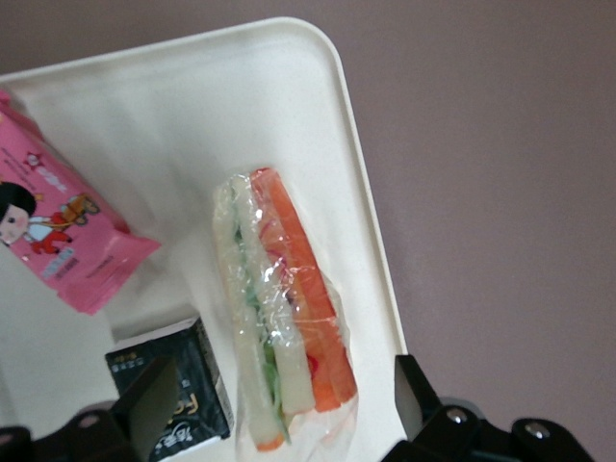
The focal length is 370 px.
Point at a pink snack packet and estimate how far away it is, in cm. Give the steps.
Pixel: (59, 226)
Endpoints: (6, 244), (76, 173)
Apparent span = sqrt((76 - 6)^2 + (244 - 173)^2) = 100 px
Physical span: about 5.0 cm
Distance = focal length * physical span / apparent span = 370 * 5.0 / 100 = 18.5 cm
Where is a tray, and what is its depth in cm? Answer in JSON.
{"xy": [157, 120], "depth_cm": 22.7}
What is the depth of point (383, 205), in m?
0.245
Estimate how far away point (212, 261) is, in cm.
23.5
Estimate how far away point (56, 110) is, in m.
0.221
